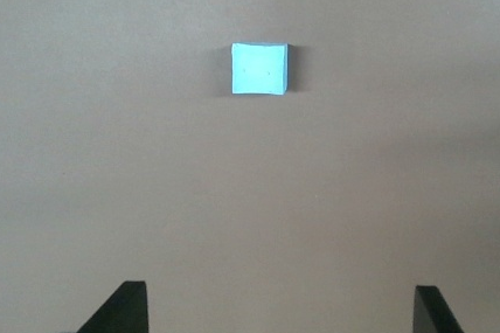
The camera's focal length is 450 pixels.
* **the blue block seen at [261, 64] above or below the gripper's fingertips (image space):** Above
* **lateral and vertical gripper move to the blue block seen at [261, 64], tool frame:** Left: 4.7 cm, then up: 11.8 cm
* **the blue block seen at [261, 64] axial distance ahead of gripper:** 37.8 cm
